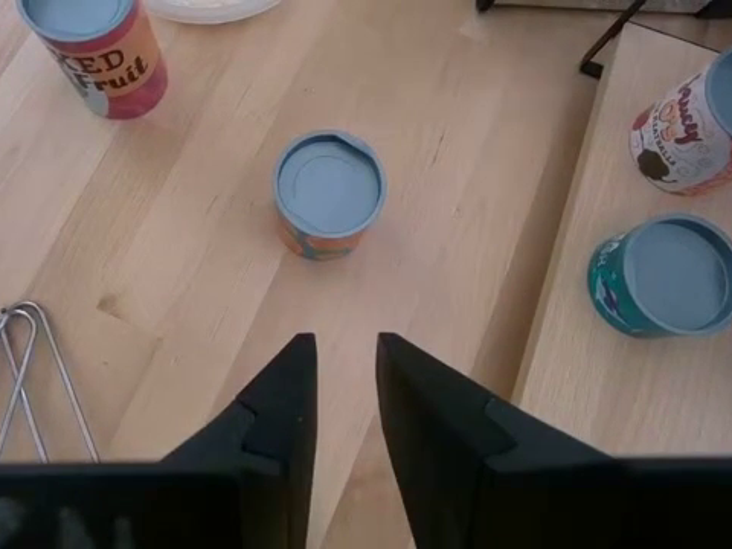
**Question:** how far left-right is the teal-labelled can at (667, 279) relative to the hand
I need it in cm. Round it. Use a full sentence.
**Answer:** With respect to the gripper tips, the lateral displacement of the teal-labelled can at (667, 279) is 18 centimetres right.

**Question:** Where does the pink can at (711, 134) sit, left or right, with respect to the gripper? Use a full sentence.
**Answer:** To grasp the pink can at (711, 134), the jaws have to slide right.

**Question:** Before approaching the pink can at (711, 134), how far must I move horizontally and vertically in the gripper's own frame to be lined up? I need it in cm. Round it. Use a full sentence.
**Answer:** To center the pink can at (711, 134) on the tool axis, the gripper moves 20 centimetres right and 3 centimetres up.

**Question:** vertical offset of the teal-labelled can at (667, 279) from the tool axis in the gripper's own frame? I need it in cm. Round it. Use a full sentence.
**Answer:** The gripper's vertical error to the teal-labelled can at (667, 279), expressed in its own frame, is 4 centimetres down.

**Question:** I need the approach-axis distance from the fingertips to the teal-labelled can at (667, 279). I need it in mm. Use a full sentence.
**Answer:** Measured along the approach axis, the fingertips are short of the teal-labelled can at (667, 279) by 144 millimetres.

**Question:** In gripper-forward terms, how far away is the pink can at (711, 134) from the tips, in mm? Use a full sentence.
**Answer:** Counting only the direction the gripper points, the pink can at (711, 134) is ahead of the jaw tips by 165 millimetres.

